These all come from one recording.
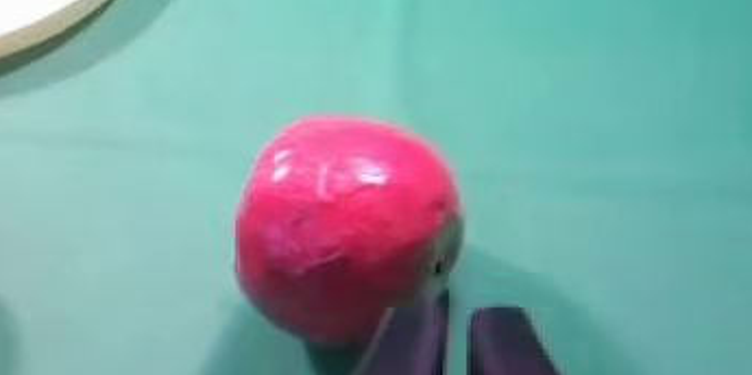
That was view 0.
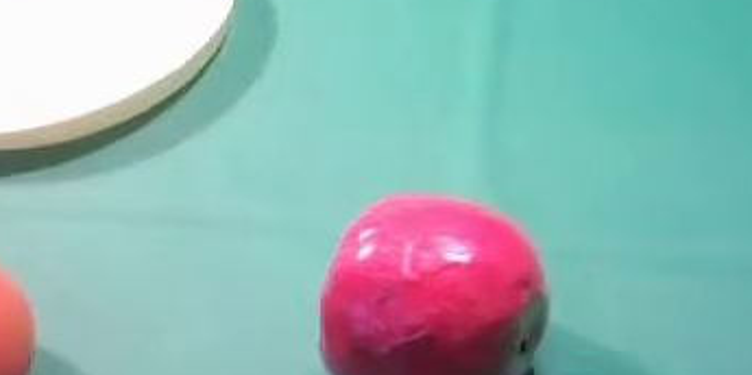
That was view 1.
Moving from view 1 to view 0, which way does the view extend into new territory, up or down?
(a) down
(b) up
a
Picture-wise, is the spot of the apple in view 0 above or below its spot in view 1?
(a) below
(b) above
b
